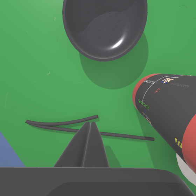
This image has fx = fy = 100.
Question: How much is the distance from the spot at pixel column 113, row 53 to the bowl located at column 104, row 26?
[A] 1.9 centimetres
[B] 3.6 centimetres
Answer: B

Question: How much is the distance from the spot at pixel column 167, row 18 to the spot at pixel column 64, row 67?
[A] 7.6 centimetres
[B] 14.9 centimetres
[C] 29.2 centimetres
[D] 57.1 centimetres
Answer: B

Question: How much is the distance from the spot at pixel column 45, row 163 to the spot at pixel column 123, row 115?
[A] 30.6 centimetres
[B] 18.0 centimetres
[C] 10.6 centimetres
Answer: B

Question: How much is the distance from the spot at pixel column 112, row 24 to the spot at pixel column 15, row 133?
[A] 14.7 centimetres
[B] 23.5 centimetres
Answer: B

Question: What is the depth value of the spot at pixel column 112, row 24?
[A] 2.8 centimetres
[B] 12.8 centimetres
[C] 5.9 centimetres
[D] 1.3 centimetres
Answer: B

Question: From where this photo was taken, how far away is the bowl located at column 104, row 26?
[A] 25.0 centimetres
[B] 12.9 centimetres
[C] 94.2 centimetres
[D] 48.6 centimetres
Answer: B

